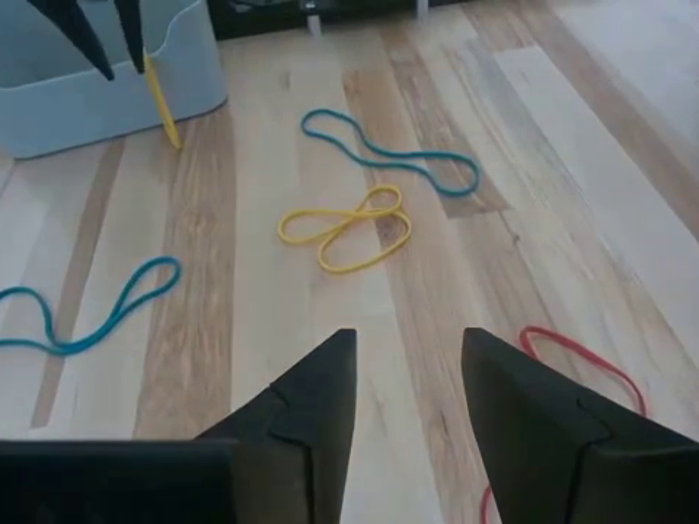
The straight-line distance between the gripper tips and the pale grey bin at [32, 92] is 34.6 cm.
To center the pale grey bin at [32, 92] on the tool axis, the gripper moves 23.9 cm left and 5.4 cm up.
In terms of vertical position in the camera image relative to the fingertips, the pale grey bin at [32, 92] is further up.
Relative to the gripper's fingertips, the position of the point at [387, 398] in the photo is lower.
